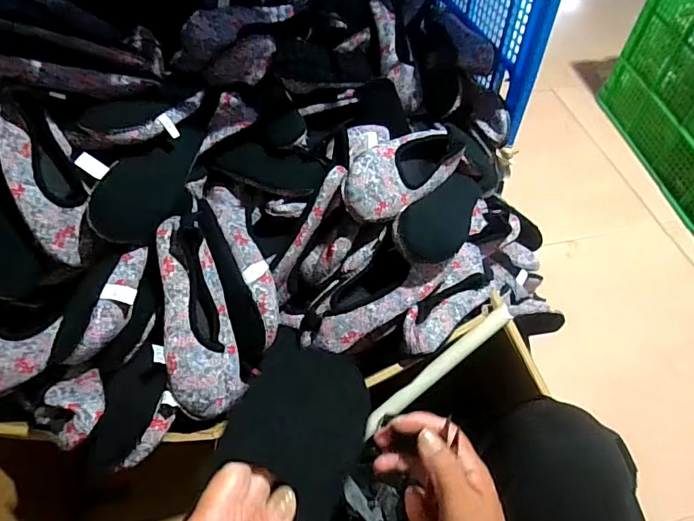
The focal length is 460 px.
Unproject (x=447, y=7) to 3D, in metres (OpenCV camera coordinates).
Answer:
(0.226, -0.565, 1.027)

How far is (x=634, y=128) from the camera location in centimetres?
145.6

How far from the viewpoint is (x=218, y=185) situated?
785 mm

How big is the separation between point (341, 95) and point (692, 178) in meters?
1.030

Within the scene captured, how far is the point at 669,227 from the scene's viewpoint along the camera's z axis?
1.212 meters

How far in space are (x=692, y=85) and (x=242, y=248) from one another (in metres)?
1.320

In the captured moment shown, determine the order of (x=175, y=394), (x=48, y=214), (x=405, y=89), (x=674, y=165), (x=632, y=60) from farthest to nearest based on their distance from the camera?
(x=632, y=60) → (x=674, y=165) → (x=405, y=89) → (x=48, y=214) → (x=175, y=394)

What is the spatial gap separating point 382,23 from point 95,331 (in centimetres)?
75.6

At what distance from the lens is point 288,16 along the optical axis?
0.875 meters

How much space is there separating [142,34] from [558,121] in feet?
4.469

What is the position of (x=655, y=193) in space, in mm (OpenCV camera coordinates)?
(880, -192, 1291)

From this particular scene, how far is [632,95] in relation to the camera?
1456 mm

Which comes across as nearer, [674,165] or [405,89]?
[405,89]

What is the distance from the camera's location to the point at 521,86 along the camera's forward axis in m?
0.840

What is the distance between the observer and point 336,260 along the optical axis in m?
0.667

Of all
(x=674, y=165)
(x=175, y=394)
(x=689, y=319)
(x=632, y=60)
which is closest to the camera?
(x=175, y=394)

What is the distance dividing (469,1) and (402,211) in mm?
583

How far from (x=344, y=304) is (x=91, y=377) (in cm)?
32.1

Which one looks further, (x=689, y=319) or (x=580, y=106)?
(x=580, y=106)

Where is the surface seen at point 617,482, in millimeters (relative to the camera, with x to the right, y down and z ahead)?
(236, 193, 394)

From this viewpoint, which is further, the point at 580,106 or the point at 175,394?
the point at 580,106

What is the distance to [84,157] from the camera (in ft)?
2.008

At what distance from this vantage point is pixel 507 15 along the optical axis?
2.749ft
